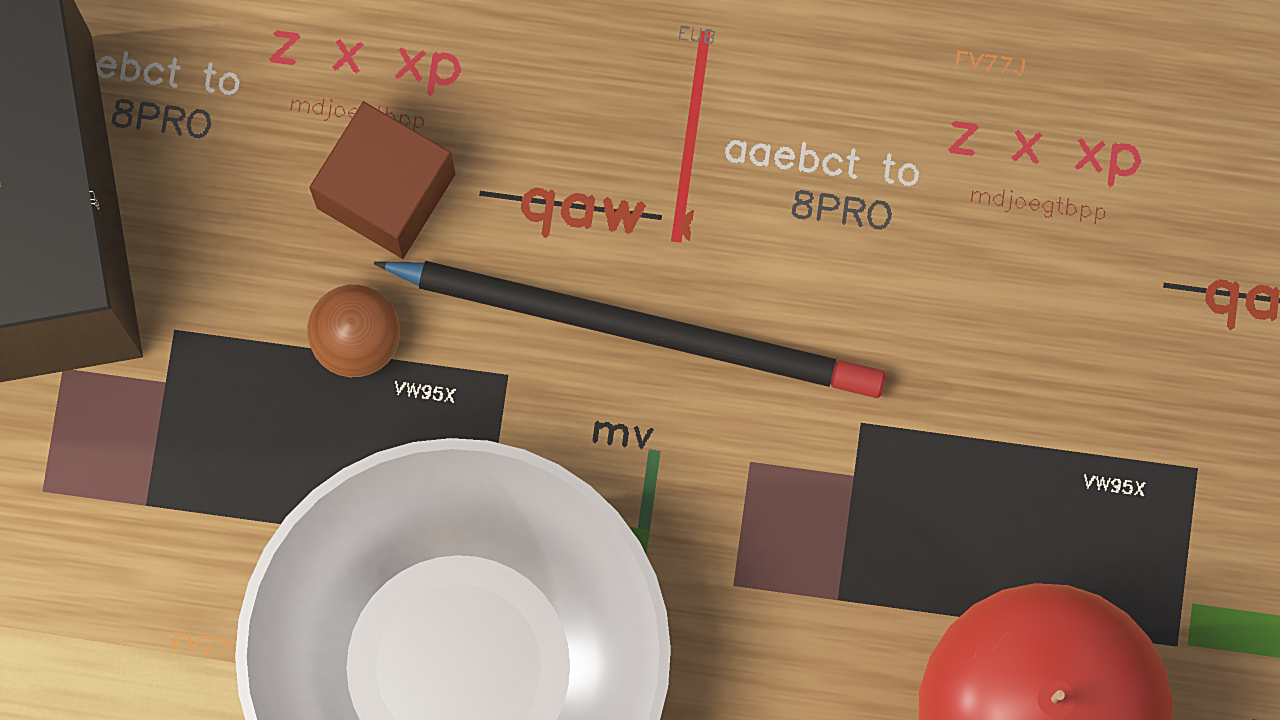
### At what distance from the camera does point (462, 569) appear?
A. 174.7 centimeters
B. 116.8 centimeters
B. 116.8 centimeters

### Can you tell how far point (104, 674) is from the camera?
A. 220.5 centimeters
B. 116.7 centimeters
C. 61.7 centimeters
B. 116.7 centimeters

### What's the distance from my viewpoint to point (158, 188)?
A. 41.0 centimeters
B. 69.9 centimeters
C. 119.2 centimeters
C. 119.2 centimeters

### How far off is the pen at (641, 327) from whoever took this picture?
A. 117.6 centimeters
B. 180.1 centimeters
A. 117.6 centimeters

